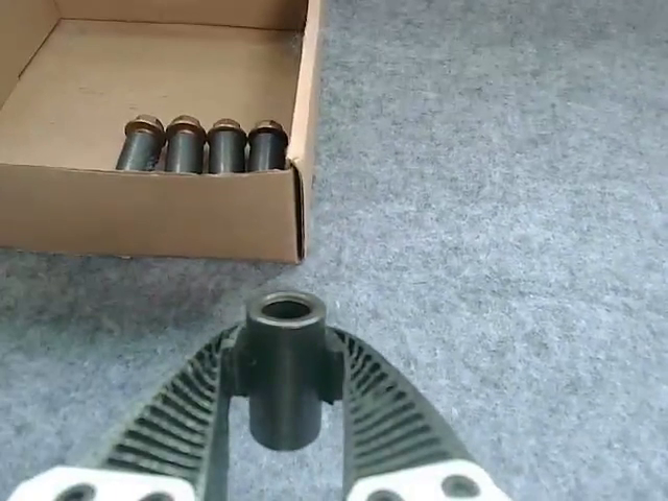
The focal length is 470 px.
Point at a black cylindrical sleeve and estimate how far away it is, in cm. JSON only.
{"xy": [283, 381], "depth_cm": 11.1}
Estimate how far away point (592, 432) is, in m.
0.174
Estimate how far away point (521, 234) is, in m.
0.225
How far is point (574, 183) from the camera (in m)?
0.243
